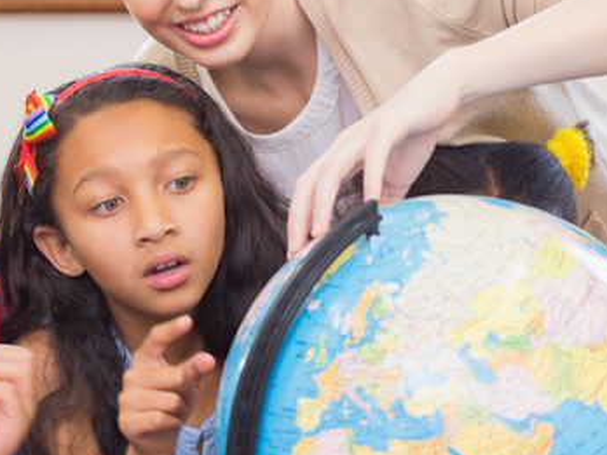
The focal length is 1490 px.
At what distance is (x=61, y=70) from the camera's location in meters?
3.74

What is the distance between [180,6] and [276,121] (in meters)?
0.32

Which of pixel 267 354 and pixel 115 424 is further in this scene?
pixel 115 424

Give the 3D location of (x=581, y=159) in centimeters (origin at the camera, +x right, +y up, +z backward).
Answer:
(37, 9, -196)

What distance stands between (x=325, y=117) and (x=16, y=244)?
47 centimetres

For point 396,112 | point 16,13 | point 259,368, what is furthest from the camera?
point 16,13

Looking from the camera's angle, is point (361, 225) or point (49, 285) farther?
point (49, 285)

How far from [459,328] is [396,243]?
0.12 metres

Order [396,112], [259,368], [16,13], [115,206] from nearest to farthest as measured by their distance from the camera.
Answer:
[259,368]
[396,112]
[115,206]
[16,13]

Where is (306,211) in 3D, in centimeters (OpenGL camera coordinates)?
(0, 2, -155)

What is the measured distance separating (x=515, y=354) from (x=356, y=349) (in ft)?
0.46

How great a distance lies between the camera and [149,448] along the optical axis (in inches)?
67.7

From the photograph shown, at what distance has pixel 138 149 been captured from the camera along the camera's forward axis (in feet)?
6.28

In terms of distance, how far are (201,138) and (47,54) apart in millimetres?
1835

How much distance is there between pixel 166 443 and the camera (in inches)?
67.6

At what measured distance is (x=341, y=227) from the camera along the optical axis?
141cm

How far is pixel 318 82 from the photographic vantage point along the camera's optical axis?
2.13 meters

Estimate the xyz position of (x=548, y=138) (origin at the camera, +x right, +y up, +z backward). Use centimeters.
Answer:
(34, 12, -208)

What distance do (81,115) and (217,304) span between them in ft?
1.06

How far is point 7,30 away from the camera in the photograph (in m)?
3.72

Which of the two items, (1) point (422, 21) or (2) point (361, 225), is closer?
(2) point (361, 225)

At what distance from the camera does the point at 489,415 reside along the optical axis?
129cm

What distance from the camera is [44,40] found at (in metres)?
3.72
